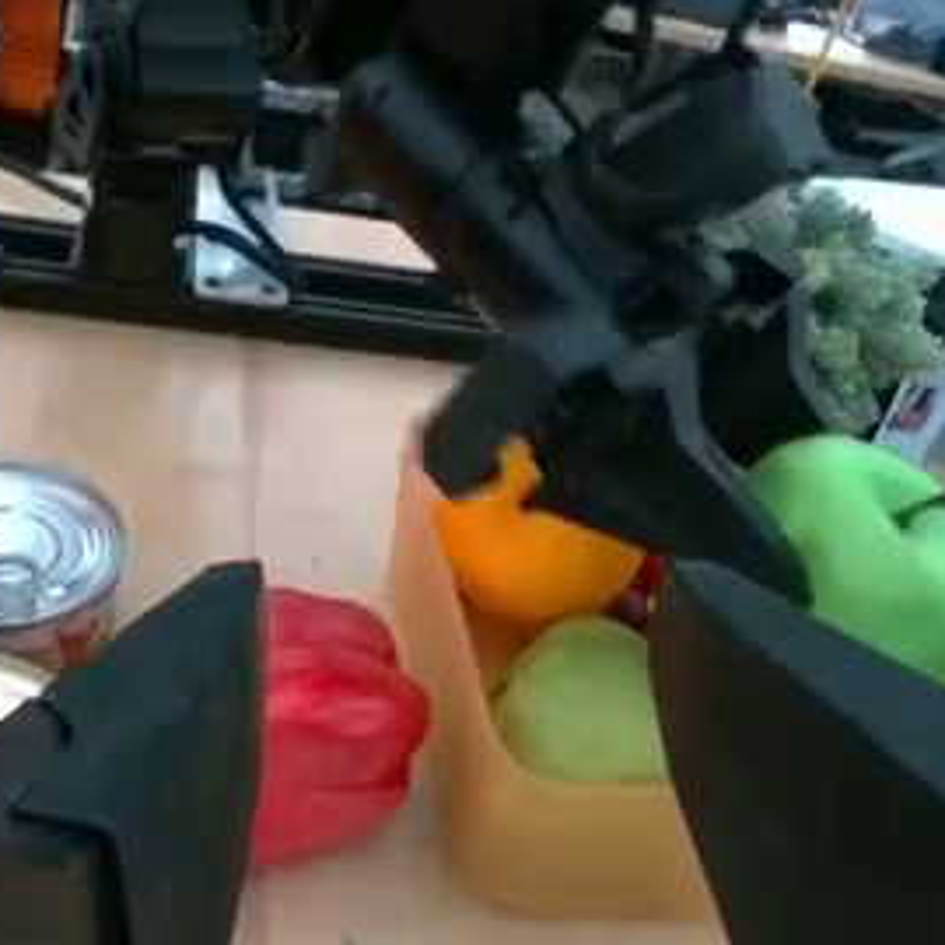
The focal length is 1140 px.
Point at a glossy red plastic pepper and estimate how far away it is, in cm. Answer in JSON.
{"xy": [344, 701], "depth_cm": 31.7}
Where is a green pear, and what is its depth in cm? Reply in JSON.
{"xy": [575, 712], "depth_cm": 32.4}
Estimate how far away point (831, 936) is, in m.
0.074
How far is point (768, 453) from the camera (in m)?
0.365
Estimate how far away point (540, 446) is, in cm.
30.9
